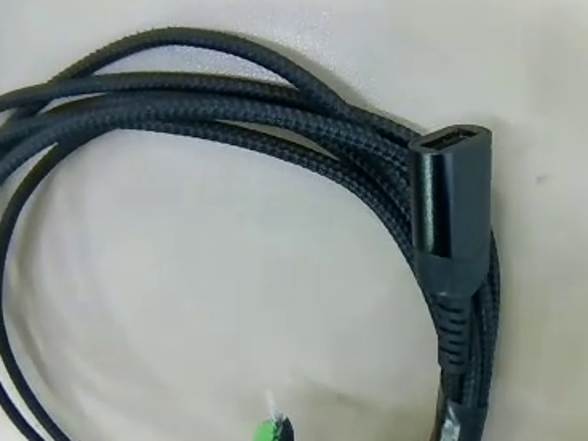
The distance from the camera to the plug at (451, 194) is 102 mm.
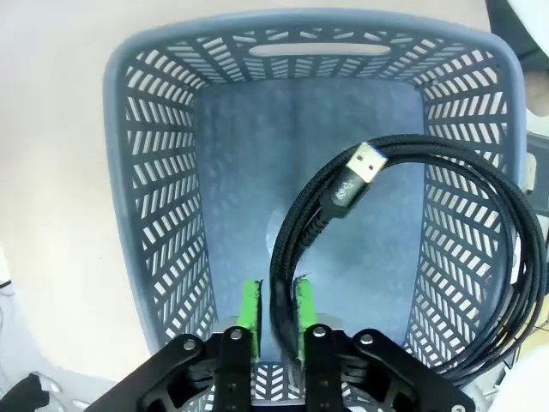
The distance from the camera to the point at (85, 227) is 284 mm.
